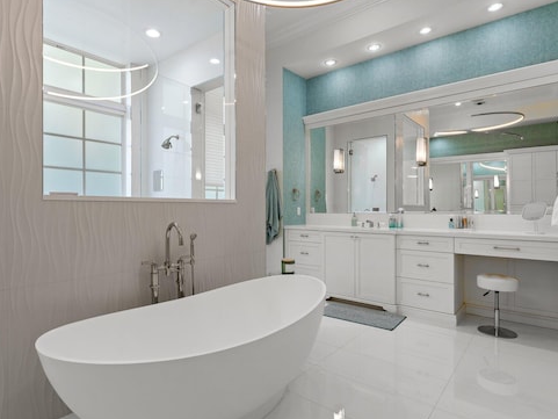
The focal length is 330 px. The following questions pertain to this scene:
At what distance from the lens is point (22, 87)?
1.52 m

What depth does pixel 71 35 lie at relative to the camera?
209 cm

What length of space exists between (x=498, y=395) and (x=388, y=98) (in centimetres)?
307

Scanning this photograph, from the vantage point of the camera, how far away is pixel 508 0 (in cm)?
302

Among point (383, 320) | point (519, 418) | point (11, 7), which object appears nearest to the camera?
point (11, 7)

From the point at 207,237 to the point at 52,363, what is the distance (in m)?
1.38

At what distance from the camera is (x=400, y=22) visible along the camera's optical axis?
3.31 metres

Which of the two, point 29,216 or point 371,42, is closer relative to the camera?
point 29,216

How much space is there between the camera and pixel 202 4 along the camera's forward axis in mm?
2649

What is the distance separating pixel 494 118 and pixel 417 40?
46.9 inches

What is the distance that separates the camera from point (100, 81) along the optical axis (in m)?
2.35

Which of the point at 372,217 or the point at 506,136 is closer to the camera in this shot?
the point at 506,136

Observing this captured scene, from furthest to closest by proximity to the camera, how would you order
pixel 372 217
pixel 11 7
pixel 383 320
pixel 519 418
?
pixel 372 217 > pixel 383 320 > pixel 519 418 > pixel 11 7

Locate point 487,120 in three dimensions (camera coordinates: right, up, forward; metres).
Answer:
(2.08, 0.90, 3.41)

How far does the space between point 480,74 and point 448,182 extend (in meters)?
1.11

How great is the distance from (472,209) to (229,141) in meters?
2.57

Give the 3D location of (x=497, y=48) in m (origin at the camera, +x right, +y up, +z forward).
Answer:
(2.12, 1.58, 3.33)

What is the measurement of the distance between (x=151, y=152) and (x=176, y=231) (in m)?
0.76

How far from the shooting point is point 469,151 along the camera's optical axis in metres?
3.51

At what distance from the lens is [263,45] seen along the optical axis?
115 inches

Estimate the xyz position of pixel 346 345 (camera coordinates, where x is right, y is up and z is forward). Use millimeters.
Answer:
(527, -1079, 2677)

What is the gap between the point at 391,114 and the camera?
3.97 meters

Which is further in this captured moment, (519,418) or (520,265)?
(520,265)
